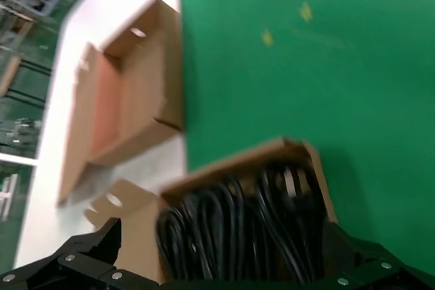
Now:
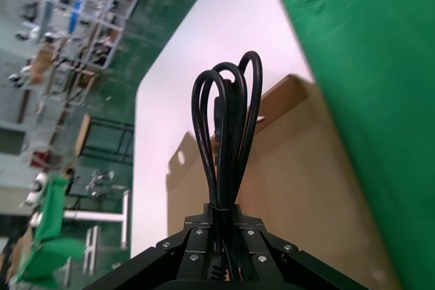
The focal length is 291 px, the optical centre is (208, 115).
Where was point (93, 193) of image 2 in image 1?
[16, 141]
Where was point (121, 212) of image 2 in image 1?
hidden
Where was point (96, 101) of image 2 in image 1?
[31, 50]
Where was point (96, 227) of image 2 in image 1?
[15, 176]
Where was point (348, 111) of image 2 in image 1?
[191, 28]
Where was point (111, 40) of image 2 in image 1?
out of view
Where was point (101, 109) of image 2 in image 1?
[36, 60]
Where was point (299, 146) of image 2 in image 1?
[161, 51]
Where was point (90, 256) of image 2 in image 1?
[6, 202]
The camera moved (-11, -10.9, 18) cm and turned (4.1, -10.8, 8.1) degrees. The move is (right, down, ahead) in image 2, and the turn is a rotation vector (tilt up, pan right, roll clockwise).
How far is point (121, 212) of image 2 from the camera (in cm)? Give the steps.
Same point in image 1: hidden, so can't triangulate
Depth by eye: about 289.5 cm
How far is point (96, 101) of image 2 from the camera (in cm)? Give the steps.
Same point in image 1: (31, 50)
Lens distortion: small
With the camera's turn undone = (31, 50) rotated by (-4.1, 10.8, -8.1) degrees = (95, 96)
Parallax in y = 96 - 101 = -5 px, too small to triangulate
Depth by eye: about 443.2 cm
